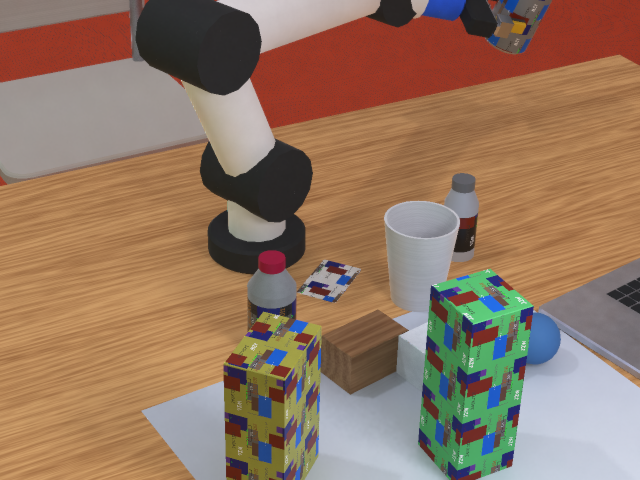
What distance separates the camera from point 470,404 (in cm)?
117.9

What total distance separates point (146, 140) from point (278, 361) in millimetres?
1246

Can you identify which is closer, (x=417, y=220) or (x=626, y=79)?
(x=417, y=220)

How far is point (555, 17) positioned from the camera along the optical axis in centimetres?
416.8

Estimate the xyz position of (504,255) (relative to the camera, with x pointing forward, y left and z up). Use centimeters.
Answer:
(161.1, -24.5, -2.1)

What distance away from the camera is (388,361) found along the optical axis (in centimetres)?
137.3

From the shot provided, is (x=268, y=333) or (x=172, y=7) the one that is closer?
(x=268, y=333)

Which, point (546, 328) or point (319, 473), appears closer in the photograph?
point (319, 473)

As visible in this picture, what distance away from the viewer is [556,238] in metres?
1.65

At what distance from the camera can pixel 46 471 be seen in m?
1.24

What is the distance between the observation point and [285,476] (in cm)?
117.0

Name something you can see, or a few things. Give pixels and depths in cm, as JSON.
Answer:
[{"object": "cup", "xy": [418, 254], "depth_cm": 143.9}]

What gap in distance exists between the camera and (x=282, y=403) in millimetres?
1120

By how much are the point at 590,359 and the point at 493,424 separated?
10.12 inches

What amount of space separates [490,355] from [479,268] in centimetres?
43.4

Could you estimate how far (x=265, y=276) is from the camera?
4.462 feet

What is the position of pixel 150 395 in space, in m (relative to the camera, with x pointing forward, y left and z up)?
(1.346, 0.188, -0.172)

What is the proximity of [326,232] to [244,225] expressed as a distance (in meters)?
0.15
